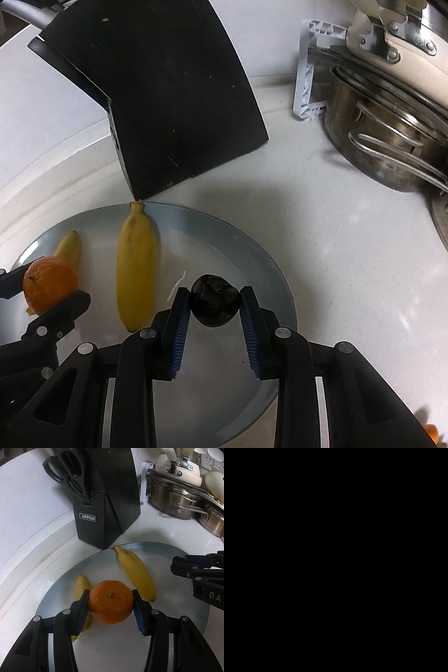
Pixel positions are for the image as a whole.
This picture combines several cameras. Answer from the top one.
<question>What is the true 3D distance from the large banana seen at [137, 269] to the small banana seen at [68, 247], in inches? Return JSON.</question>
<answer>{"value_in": 3.4}</answer>
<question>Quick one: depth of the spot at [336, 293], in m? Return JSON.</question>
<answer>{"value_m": 0.153}</answer>
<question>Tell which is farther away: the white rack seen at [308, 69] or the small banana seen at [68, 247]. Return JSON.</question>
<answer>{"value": "white rack"}</answer>
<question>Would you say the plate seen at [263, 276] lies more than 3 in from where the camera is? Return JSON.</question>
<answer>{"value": true}</answer>
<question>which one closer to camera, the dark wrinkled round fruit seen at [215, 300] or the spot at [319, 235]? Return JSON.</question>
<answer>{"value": "dark wrinkled round fruit seen at [215, 300]"}</answer>
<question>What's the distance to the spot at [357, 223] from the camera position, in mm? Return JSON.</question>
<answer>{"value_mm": 188}</answer>
